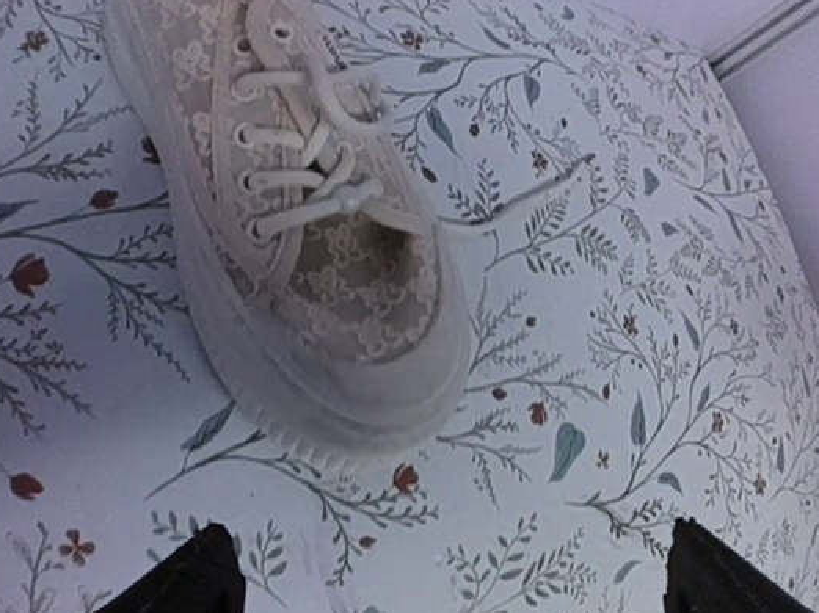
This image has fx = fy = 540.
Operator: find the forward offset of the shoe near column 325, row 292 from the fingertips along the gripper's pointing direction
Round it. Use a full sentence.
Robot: Along where the gripper points, the separation between its tips and the shoe near column 325, row 292 is 0.08 metres.
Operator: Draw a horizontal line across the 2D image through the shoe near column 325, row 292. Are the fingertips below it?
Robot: Yes.
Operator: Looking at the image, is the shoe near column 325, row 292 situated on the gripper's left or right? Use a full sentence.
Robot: With the gripper as reference, the shoe near column 325, row 292 sits to the left.
